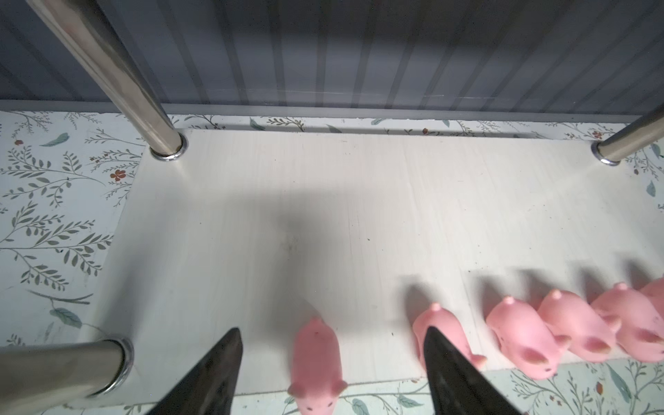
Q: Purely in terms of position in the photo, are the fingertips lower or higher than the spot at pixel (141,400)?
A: higher
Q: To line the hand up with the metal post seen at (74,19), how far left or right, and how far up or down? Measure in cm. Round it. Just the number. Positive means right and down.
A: (-13, -11)
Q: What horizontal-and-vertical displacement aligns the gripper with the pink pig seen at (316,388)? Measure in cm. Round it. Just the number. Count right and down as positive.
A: (-1, 5)
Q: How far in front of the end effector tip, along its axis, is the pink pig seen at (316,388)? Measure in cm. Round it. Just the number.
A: 1
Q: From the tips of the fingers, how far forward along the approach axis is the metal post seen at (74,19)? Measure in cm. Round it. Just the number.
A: 9
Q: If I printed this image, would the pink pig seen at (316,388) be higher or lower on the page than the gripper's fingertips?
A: lower
